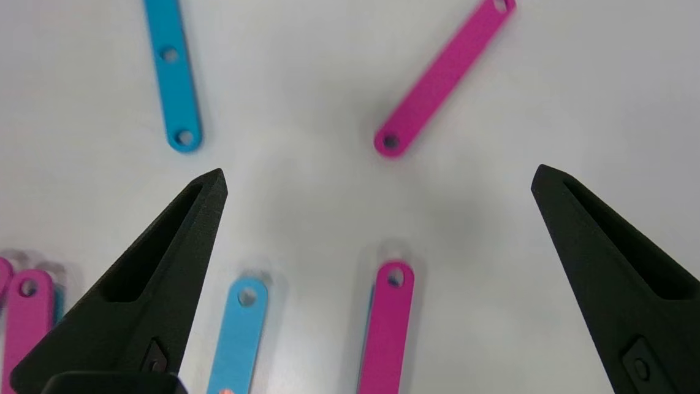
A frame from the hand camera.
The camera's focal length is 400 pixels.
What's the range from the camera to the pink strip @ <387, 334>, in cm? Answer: 20.3 centimetres.
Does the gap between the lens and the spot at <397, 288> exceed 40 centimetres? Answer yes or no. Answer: No.
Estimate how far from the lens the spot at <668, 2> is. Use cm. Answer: 26.5 centimetres.
